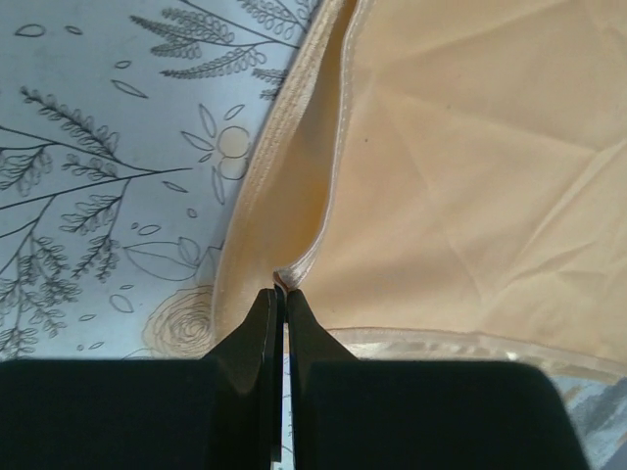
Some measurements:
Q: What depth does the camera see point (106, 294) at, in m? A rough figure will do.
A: Approximately 0.13 meters.
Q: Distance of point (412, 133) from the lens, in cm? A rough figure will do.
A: Approximately 16 centimeters.
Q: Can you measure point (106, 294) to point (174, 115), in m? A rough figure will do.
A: Approximately 0.06 meters.
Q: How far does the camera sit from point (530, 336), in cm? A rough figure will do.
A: Approximately 26 centimeters.
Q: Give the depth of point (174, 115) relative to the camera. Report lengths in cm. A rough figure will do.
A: Approximately 12 centimeters.
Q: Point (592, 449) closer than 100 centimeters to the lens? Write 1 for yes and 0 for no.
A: 1
